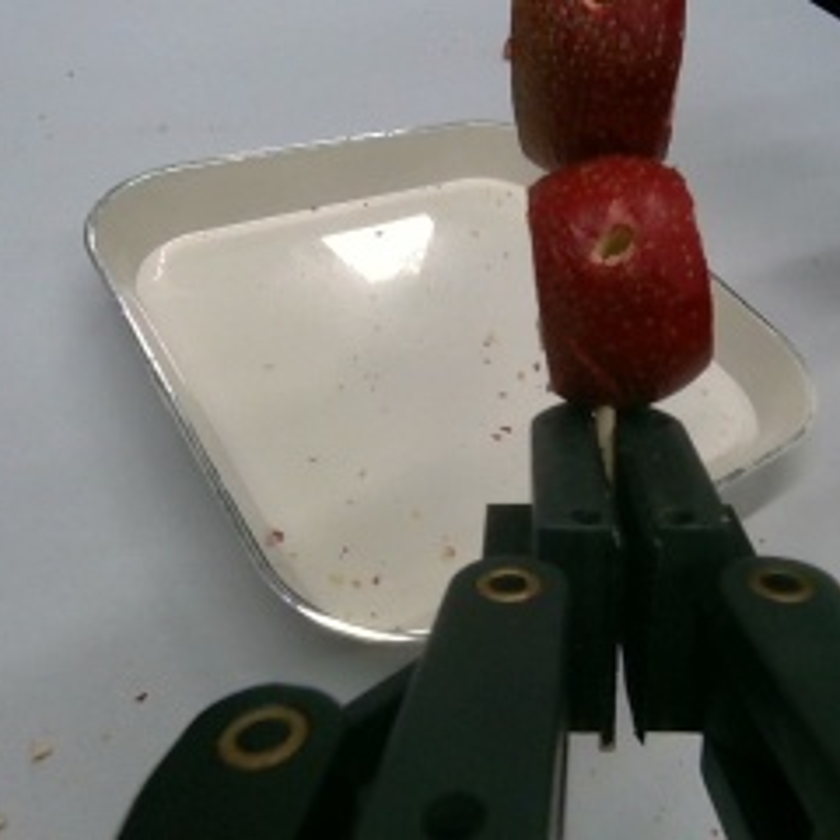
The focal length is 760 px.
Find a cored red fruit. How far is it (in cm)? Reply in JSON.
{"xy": [610, 218], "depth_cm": 8.8}
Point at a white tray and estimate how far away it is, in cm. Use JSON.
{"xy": [316, 267], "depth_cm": 21.1}
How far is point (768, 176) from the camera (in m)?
0.32
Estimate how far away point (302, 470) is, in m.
0.17
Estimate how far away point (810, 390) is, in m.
0.20
